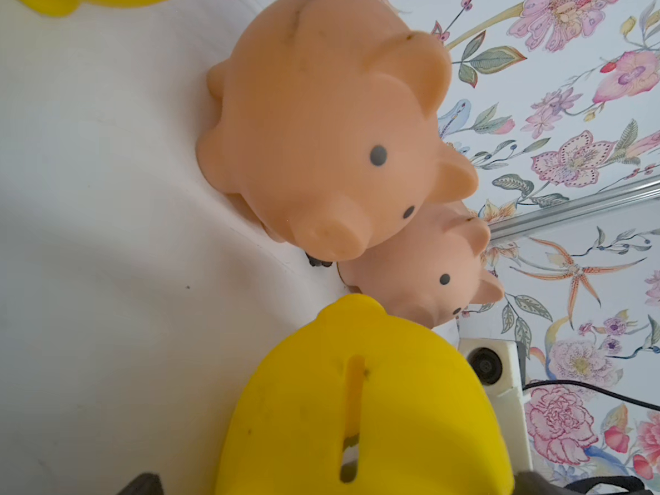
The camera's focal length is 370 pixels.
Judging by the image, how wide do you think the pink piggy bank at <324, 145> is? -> 10.8 centimeters.
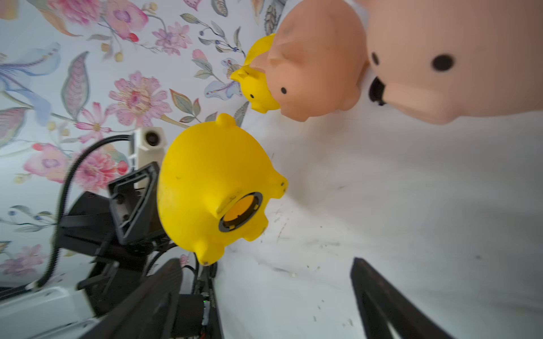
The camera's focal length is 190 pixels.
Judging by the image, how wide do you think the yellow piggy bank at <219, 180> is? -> 9.1 centimeters.
